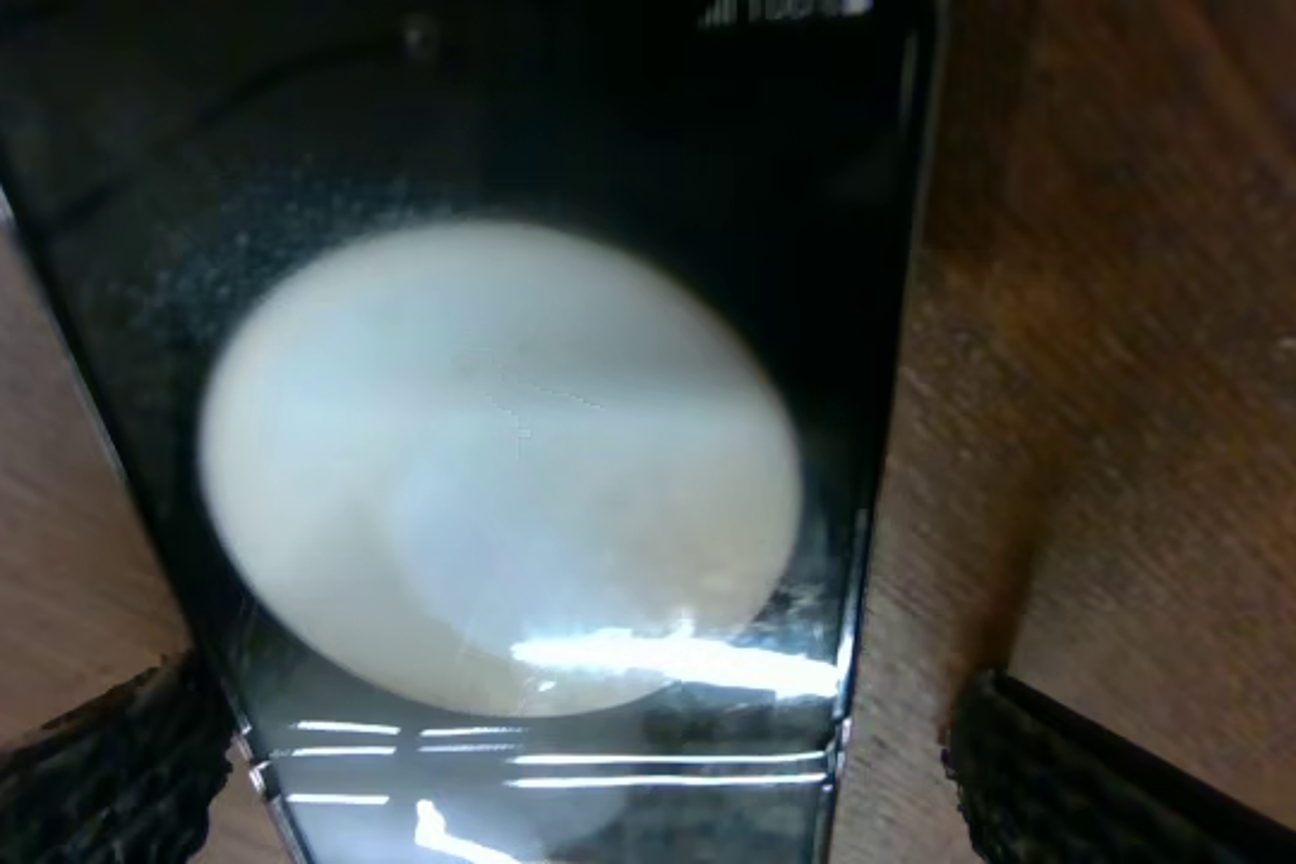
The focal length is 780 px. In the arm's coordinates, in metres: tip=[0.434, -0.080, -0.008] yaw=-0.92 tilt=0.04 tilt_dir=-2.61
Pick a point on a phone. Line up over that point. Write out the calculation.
Phone: at (212, 135)
Where the gripper would land: (599, 710)
Gap right in the picture: about -0.033 m
Gap up in the picture: about 0.066 m
Picture right, in the arm's axes = (cos(yaw), sin(yaw)) = (cos(-0.92), sin(-0.92)) = (0.606, -0.796)
Picture up, in the arm's axes = (-sin(yaw), cos(yaw)) = (0.796, 0.606)
Move = gap right * picture right + gap up * picture up = -0.033 * (0.606, -0.796) + 0.066 * (0.796, 0.606) = (0.033, 0.066) m
Goal = tip + move = (0.434, -0.080) + (0.033, 0.066) = (0.467, -0.014) m
Length of the move = sqrt(0.033^2 + 0.066^2) = 0.074 m
Lined up already (within 0.02 m)? 0.074 >= 0.02, so no
